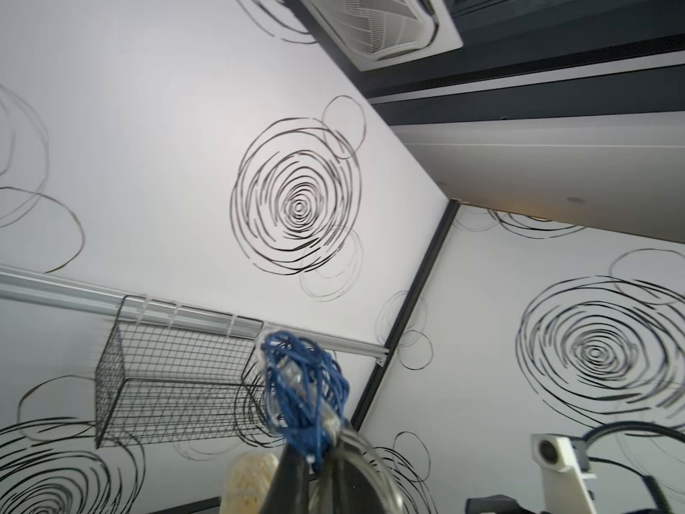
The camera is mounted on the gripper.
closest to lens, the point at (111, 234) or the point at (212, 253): The point at (111, 234)
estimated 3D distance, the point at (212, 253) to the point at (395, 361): 70 cm
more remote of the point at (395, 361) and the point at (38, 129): The point at (395, 361)
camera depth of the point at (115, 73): 37 cm
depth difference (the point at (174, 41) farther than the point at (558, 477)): 6 cm
